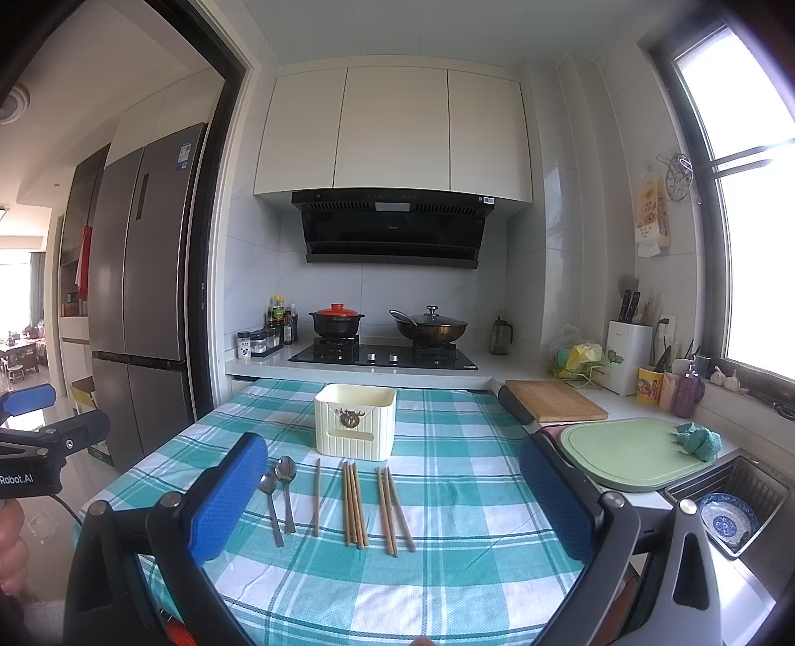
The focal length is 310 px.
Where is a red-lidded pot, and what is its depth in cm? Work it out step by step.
Pixel: (335, 321)
Endpoints: (313, 321), (358, 321)
Size in pixels = 358 - 313 = 45 px
True size: about 20.3 cm
Distance from the camera = focal length * true size / size in pixels = 310 * 20.3 / 45 = 139.8 cm
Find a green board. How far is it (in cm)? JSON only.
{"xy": [633, 456], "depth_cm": 43.3}
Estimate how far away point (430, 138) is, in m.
1.135
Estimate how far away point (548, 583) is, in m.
0.267
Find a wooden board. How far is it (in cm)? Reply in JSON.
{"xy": [547, 400], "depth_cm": 76.8}
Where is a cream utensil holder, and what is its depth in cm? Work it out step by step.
Pixel: (354, 418)
Endpoints: (315, 419), (394, 425)
Size in pixels = sqrt((394 - 315)^2 + (425 - 419)^2) = 79 px
True size: about 16.3 cm
Distance from the camera = focal length * true size / size in pixels = 310 * 16.3 / 79 = 64.0 cm
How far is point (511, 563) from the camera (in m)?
0.316
